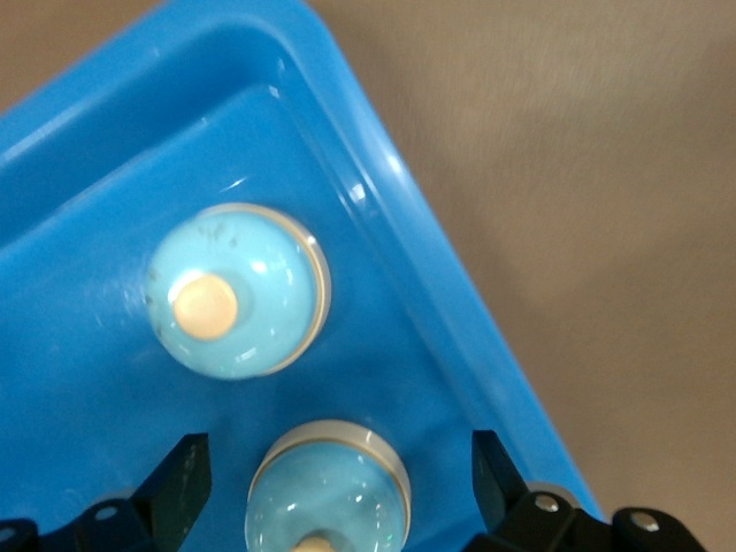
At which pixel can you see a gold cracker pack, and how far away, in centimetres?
Gold cracker pack not found.
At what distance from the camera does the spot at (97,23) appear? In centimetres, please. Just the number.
17.3
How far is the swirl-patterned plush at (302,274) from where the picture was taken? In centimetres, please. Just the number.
Not in the image.
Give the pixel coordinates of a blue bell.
(329,489)
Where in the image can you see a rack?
Not in view.
